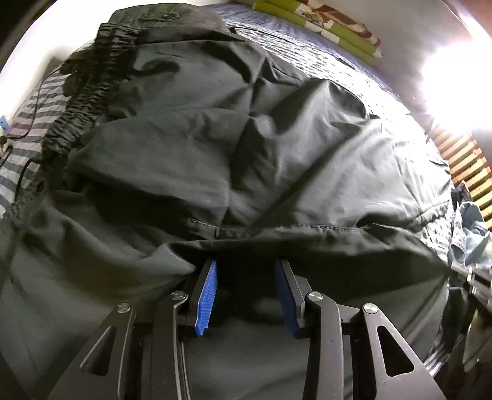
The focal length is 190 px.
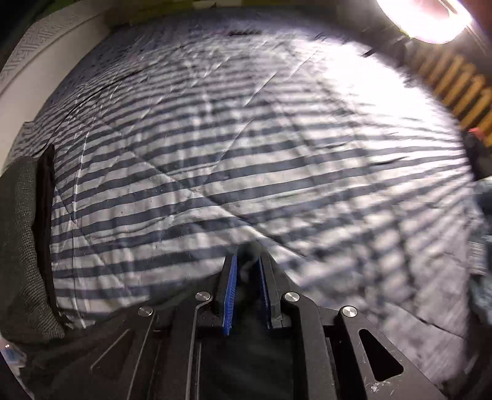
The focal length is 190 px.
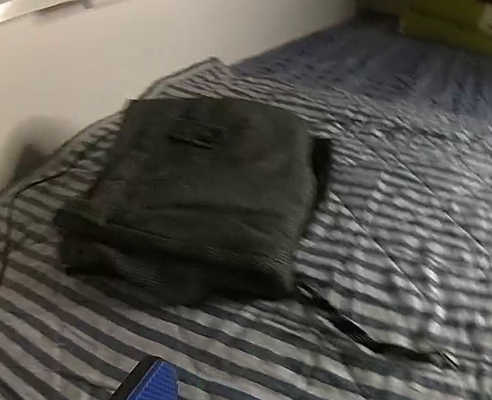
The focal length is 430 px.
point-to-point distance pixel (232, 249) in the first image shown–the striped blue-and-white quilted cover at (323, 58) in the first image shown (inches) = 24.0
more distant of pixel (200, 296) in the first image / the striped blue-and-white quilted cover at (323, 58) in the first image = striped blue-and-white quilted cover at (323, 58) in the first image
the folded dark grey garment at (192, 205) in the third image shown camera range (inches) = 14.7
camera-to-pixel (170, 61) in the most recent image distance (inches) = 30.3
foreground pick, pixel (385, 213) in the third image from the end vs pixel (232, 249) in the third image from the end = pixel (232, 249) in the third image from the end
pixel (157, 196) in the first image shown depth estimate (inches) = 4.6
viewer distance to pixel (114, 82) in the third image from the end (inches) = 5.5
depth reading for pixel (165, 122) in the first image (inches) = 5.0
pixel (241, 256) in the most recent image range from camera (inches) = 13.4
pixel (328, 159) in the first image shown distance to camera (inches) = 6.9
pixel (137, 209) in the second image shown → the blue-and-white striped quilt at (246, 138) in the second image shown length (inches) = 5.0
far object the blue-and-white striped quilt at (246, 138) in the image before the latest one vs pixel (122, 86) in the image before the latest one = pixel (122, 86) in the image before the latest one
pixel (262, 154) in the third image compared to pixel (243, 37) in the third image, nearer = pixel (262, 154) in the third image
